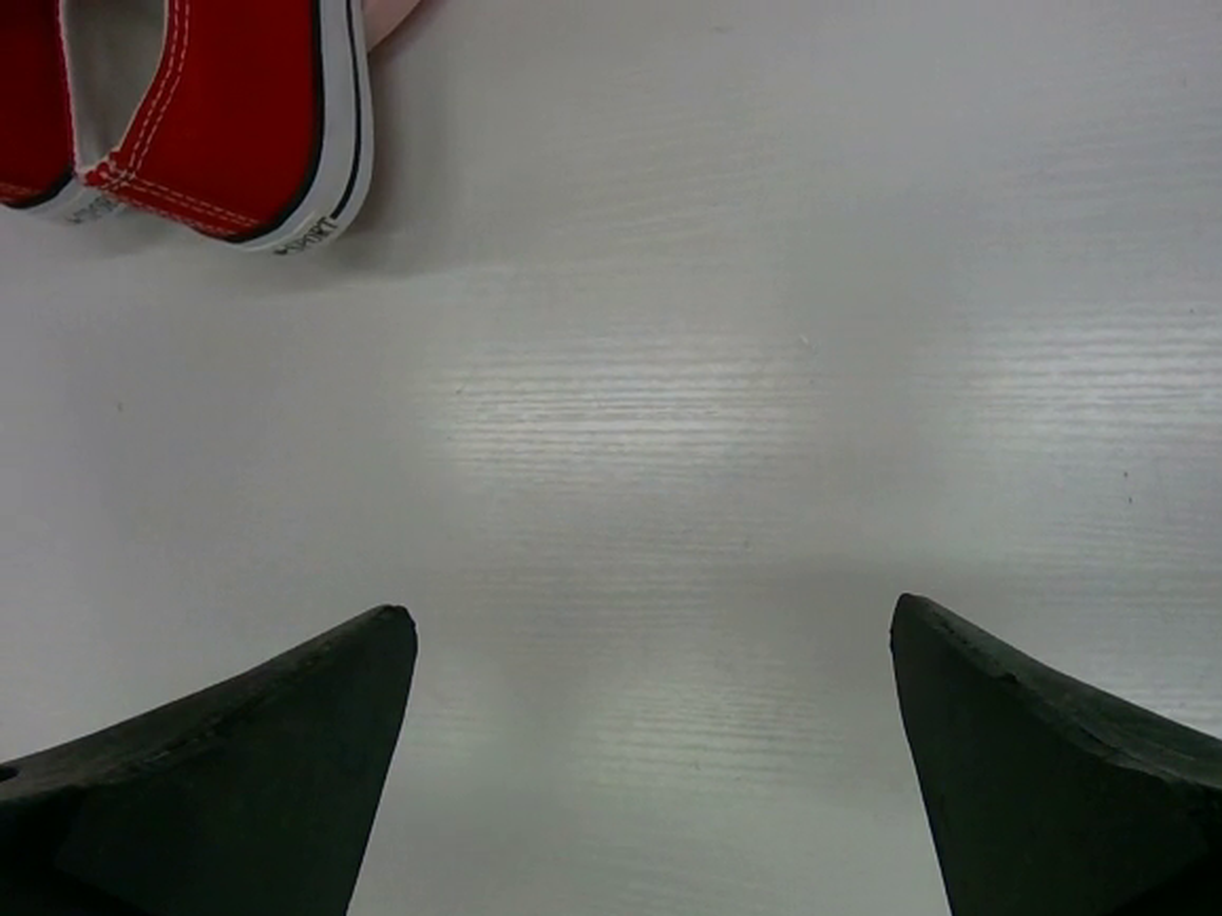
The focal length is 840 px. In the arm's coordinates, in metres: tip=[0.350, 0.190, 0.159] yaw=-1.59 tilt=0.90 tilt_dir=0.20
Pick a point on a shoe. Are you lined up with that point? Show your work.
Shoe: pixel (39, 184)
Going straight down, the gripper lands at: (771, 569)
Gap right in the picture ≈ -0.231 m
Gap up in the picture ≈ 0.130 m
Picture right, in the arm's axes = (cos(yaw), sin(yaw)) = (cos(-1.59), sin(-1.59)) = (-0.019, -1.000)
Picture up, in the arm's axes = (-sin(yaw), cos(yaw)) = (1.000, -0.019)
Move = gap right · picture right + gap up · picture up = -0.231 · (-0.019, -1.000) + 0.130 · (1.000, -0.019) = (0.134, 0.229) m
Target = tip + move = (0.350, 0.190) + (0.134, 0.229) = (0.484, 0.419) m
Distance to move = √(0.134² + 0.229²) = 0.265 m
Lined up (within 0.02 m)? 0.265 ≥ 0.02, so no
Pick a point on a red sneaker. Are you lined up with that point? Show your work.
Red sneaker: pixel (222, 110)
Going straight down, the gripper lands at: (771, 569)
Gap right in the picture ≈ -0.131 m
Gap up in the picture ≈ 0.128 m
Picture right, in the arm's axes = (cos(yaw), sin(yaw)) = (cos(-1.59), sin(-1.59)) = (-0.019, -1.000)
Picture up, in the arm's axes = (-sin(yaw), cos(yaw)) = (1.000, -0.019)
Move = gap right · picture right + gap up · picture up = -0.131 · (-0.019, -1.000) + 0.128 · (1.000, -0.019) = (0.130, 0.129) m
Target = tip + move = (0.350, 0.190) + (0.130, 0.129) = (0.480, 0.319) m
Distance to move = √(0.130² + 0.129²) = 0.183 m
Lined up (within 0.02 m)? 0.183 ≥ 0.02, so no
